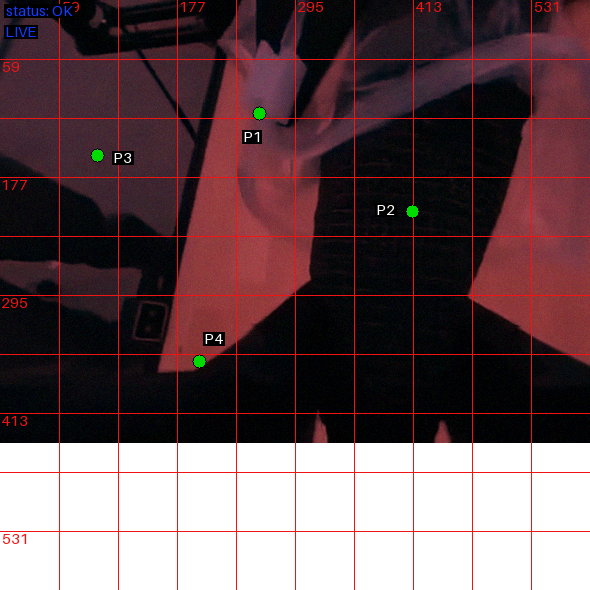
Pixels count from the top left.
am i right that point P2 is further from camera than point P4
no

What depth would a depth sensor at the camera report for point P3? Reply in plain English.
176.9 centimeters or so.

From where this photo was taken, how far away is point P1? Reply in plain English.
It's roughly 8.9 centimeters from the lens.

